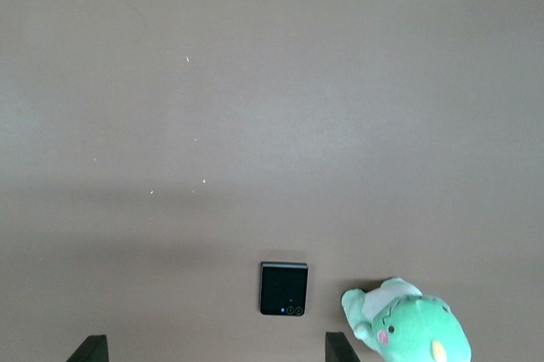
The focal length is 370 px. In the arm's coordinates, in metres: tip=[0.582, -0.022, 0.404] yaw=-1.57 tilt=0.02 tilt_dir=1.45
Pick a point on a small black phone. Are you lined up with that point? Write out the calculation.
Small black phone: pixel (284, 289)
Spot straight below the gripper: (236, 215)
Offset right in the image ≈ 0.073 m
Offset up in the image ≈ -0.116 m
Image right, in the arm's axes = (cos(yaw), sin(yaw)) = (cos(-1.57), sin(-1.57)) = (0.001, -1.000)
Image up, in the arm's axes = (-sin(yaw), cos(yaw)) = (1.000, 0.001)
Move = offset right × image right + offset up × image up = 0.073 × (0.001, -1.000) + (-0.116) × (1.000, 0.001) = (-0.116, -0.073) m
Target = tip + move = (0.582, -0.022) + (-0.116, -0.073) = (0.466, -0.095) m
Length of the move = √((-0.116)² + (-0.073)²) = 0.137 m
Lined up (within 0.02 m)? 0.137 ≥ 0.02, so no
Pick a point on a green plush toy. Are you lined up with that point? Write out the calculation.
Green plush toy: pixel (411, 343)
Spot straight below the gripper: (236, 215)
Offset right in the image ≈ 0.196 m
Offset up in the image ≈ -0.123 m
Image right, in the arm's axes = (cos(yaw), sin(yaw)) = (cos(-1.57), sin(-1.57)) = (0.001, -1.000)
Image up, in the arm's axes = (-sin(yaw), cos(yaw)) = (1.000, 0.001)
Move = offset right × image right + offset up × image up = 0.196 × (0.001, -1.000) + (-0.123) × (1.000, 0.001) = (-0.123, -0.196) m
Target = tip + move = (0.582, -0.022) + (-0.123, -0.196) = (0.459, -0.218) m
Length of the move = √((-0.123)² + (-0.196)²) = 0.231 m
Lined up (within 0.02 m)? 0.231 ≥ 0.02, so no
